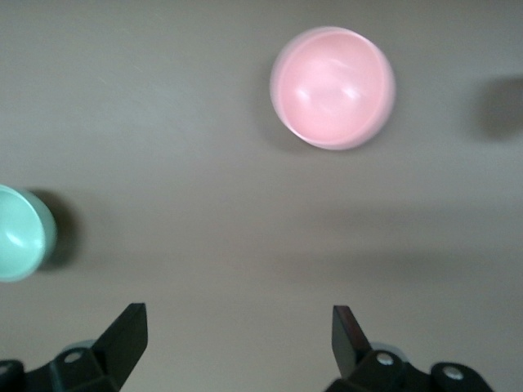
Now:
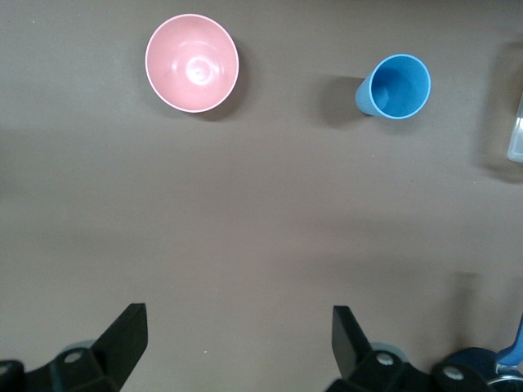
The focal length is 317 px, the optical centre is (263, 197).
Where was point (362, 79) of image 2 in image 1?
out of view
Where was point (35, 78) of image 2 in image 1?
[140, 128]
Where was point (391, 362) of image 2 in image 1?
on the gripper
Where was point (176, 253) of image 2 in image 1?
[311, 314]
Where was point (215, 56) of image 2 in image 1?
[349, 75]
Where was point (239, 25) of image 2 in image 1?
[373, 34]
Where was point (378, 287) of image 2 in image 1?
out of view
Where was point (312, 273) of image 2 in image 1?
[486, 330]
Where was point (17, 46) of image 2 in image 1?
[120, 96]
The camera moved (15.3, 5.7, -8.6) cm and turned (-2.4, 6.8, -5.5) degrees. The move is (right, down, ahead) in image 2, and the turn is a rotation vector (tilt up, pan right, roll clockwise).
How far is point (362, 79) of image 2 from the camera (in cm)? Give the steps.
In image 1: out of view, so can't triangulate
Estimated depth ≈ 51.3 cm
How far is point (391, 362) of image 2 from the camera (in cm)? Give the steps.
In image 1: it moves with the camera, so can't triangulate
Estimated depth ≈ 10.1 cm
